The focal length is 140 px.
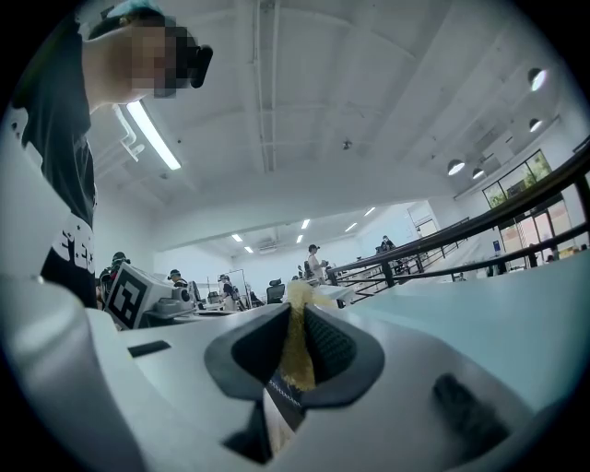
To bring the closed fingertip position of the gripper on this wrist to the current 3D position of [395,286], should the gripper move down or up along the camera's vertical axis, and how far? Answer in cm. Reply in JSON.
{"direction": "down", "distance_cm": 32.3}

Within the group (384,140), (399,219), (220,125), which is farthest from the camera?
(399,219)

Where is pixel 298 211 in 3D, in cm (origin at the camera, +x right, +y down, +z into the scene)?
(1.2, -50.5, 279.4)

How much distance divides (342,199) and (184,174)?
10.673 ft

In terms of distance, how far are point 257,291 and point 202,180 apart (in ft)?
13.174

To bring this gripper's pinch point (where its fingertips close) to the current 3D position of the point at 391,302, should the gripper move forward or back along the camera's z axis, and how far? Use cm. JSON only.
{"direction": "forward", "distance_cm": 52.7}

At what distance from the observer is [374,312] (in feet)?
1.938

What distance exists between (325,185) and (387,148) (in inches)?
88.77

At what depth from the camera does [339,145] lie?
9.236ft

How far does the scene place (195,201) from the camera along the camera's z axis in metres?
2.604

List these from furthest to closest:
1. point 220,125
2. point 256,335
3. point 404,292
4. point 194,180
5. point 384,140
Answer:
1. point 384,140
2. point 194,180
3. point 220,125
4. point 404,292
5. point 256,335

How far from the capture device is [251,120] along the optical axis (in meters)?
1.704

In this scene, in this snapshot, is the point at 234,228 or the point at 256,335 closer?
the point at 256,335

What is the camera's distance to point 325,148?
9.061ft

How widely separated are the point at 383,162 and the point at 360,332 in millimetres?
4578

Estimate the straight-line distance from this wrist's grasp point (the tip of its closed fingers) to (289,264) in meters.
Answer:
5.060

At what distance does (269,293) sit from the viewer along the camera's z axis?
303.3cm

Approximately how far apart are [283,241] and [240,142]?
11.803 feet

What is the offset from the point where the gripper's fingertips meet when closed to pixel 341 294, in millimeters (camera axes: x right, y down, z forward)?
(517, 622, 1408)

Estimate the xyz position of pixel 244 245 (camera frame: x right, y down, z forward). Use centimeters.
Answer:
(-197.3, 34.3, 501.2)

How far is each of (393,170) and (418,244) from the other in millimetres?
3776

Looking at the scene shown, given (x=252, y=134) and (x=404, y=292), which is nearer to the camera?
(x=404, y=292)

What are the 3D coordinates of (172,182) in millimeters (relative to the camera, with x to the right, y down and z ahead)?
(-2605, -1119, 2232)

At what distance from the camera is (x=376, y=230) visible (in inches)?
194.90

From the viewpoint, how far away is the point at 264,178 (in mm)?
2857

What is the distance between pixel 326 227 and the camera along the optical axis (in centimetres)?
516.6
